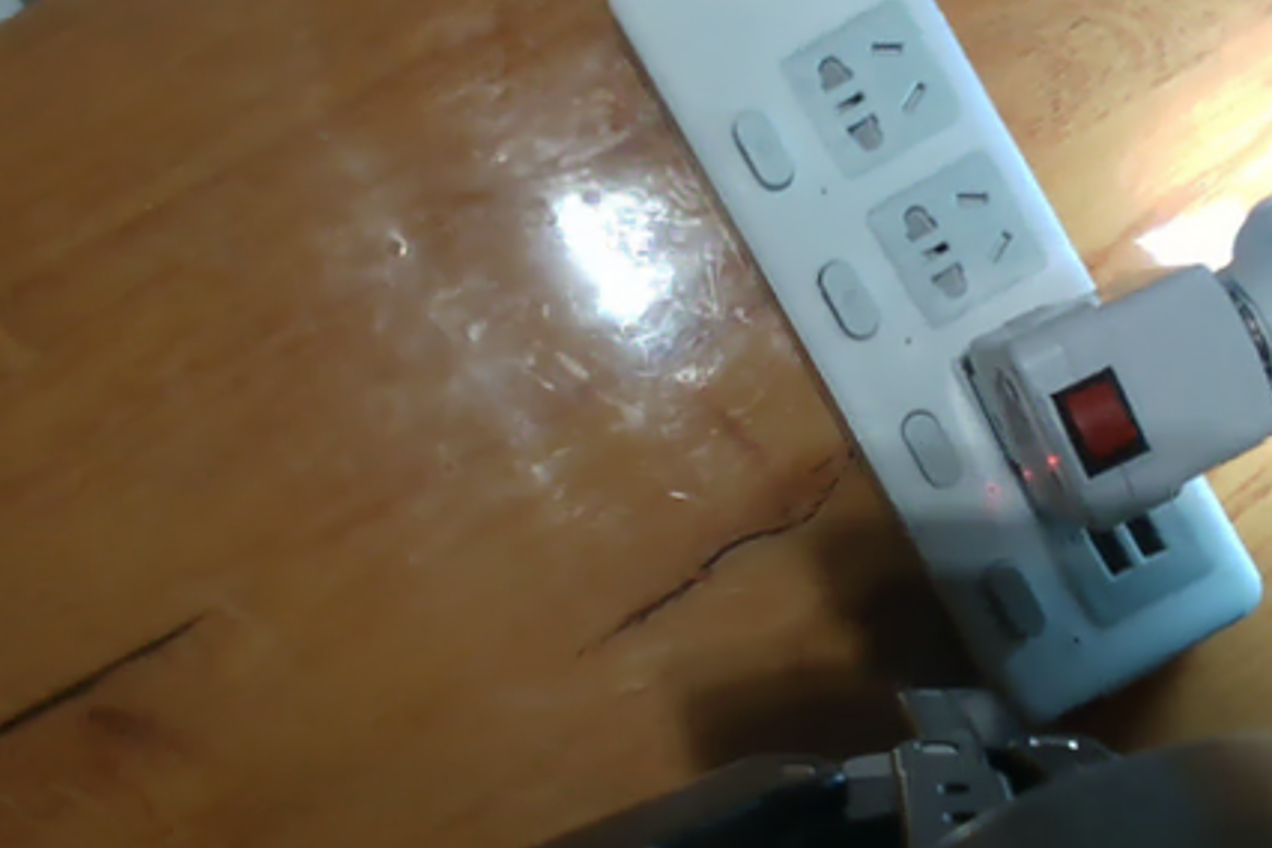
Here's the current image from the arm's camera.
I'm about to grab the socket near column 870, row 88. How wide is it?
roughly 33 mm
